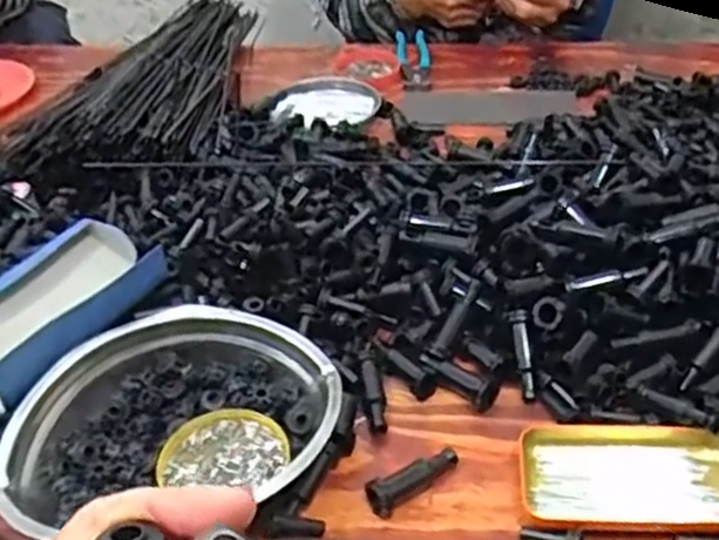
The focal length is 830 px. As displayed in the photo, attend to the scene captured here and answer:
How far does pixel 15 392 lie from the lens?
601mm

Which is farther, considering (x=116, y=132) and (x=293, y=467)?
(x=116, y=132)

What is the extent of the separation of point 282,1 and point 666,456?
72.41 inches

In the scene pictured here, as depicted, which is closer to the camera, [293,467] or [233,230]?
[293,467]

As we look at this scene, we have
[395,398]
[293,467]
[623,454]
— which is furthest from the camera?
[395,398]

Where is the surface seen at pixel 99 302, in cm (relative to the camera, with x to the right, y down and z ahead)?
(-19.7, 2.5, 64.3)

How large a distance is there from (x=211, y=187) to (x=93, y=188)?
0.556 feet

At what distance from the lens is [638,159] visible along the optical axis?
757 millimetres

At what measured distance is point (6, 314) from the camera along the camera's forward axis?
665 mm

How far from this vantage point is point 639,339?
0.618 m

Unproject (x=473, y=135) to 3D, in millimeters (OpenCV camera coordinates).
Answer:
(129, -152, 941)

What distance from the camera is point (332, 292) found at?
676mm

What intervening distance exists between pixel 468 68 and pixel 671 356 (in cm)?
60.0

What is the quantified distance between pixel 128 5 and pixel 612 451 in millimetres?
2037

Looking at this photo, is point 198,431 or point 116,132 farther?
point 116,132

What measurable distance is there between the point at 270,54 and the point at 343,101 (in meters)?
0.239

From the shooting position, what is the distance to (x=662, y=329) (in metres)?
0.619

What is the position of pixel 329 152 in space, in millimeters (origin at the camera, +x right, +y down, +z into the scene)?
(-32, -122, 868)

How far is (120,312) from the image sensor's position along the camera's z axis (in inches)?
25.91

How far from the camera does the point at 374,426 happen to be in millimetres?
605

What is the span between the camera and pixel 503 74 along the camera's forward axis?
1078 mm

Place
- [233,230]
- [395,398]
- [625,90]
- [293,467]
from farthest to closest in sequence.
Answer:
[625,90] → [233,230] → [395,398] → [293,467]

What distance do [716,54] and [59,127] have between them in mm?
813
